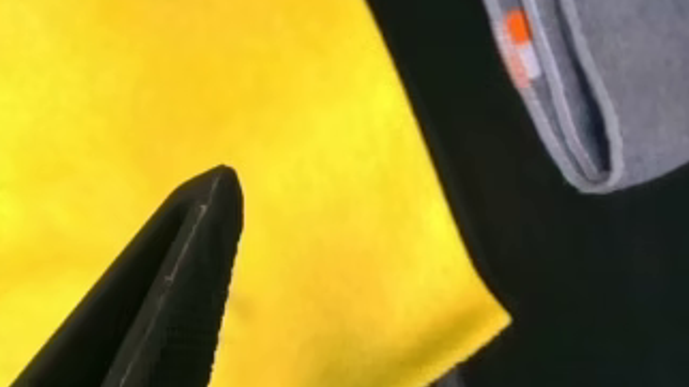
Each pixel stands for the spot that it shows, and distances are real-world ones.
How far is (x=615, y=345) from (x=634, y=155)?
0.089m

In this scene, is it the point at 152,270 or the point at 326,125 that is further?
the point at 326,125

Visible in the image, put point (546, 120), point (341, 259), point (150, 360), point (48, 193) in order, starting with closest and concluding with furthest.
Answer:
point (150, 360), point (48, 193), point (341, 259), point (546, 120)

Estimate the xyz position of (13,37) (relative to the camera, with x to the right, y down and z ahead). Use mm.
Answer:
(-106, -50, 238)

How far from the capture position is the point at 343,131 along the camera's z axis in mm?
268

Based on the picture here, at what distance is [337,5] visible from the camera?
0.889 ft

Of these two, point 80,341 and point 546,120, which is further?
point 546,120

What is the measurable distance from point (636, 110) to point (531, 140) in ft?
0.175

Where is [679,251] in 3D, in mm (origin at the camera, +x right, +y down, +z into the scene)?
(165, 28, 326)

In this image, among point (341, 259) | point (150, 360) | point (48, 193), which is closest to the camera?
point (150, 360)

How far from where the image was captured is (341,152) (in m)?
0.268

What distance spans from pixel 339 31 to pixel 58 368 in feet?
0.669

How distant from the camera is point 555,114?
296mm

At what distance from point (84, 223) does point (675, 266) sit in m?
0.264

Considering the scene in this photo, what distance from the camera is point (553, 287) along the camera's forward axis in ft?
0.989

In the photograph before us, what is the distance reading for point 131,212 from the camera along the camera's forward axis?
24.3cm

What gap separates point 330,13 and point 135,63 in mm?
73

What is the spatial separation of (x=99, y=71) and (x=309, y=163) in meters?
0.077

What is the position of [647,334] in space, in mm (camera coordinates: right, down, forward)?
(145, 67, 315)

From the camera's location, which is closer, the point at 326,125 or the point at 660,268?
the point at 326,125

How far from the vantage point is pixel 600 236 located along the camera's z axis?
0.312m

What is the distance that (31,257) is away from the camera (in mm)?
232

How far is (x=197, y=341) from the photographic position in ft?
0.351
